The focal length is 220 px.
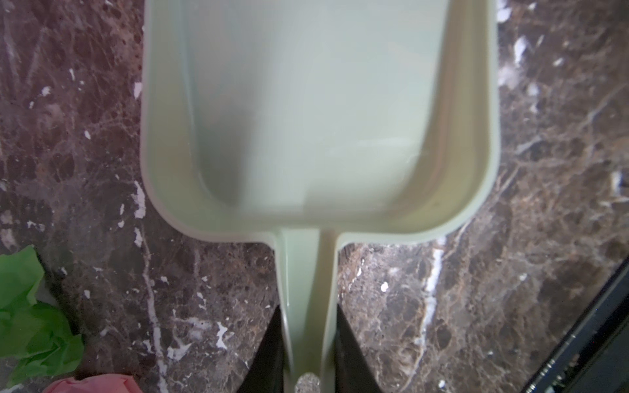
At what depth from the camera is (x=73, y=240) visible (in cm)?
14.0

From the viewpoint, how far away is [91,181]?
130mm

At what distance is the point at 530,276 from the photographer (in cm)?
11.5

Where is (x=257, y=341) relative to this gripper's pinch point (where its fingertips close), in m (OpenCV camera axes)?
(-0.032, 0.040, 0.049)

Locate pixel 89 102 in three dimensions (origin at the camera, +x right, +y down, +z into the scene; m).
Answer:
(-0.118, -0.044, 0.119)

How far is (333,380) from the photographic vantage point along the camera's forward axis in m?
0.069

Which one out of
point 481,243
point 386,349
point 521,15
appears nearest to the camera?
point 521,15

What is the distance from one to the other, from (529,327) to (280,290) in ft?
0.473

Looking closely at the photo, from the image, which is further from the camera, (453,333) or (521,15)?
(453,333)

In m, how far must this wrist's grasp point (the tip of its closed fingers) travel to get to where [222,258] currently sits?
0.064

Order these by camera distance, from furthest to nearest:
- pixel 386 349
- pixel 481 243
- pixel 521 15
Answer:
1. pixel 386 349
2. pixel 481 243
3. pixel 521 15

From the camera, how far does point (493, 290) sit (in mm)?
118

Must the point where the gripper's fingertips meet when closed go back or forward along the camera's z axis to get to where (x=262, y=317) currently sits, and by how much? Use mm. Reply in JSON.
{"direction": "forward", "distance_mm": 44}

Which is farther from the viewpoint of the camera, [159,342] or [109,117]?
[159,342]

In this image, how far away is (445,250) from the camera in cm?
11.6

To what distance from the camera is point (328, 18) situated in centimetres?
9.3

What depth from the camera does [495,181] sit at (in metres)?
0.106

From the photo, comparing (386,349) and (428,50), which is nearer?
(428,50)

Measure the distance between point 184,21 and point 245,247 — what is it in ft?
0.356

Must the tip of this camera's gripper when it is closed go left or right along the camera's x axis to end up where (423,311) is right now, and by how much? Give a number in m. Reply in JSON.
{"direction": "right", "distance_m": 0.066}

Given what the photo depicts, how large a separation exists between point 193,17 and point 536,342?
236mm

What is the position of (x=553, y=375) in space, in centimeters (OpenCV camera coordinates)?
(14.0, 9.9, 12.6)

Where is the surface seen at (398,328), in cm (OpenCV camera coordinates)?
(5.3, 7.6, 13.0)

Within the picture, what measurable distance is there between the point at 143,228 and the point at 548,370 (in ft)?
0.811

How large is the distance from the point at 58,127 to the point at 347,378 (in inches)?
7.22

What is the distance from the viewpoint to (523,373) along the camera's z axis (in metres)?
0.128

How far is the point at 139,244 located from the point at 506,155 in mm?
205
